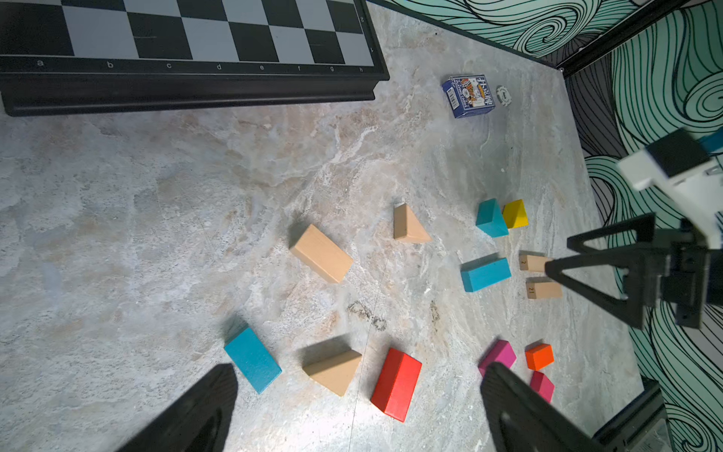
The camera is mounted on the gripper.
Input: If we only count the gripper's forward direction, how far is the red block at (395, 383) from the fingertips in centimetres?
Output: 10.9
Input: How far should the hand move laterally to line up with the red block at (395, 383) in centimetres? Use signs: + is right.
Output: +4.1
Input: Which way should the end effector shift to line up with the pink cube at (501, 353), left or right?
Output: right
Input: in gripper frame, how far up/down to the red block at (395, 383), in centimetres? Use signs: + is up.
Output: -16.9
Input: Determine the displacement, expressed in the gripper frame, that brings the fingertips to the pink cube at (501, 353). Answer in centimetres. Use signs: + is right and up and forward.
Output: +20.3, -21.8, +18.2
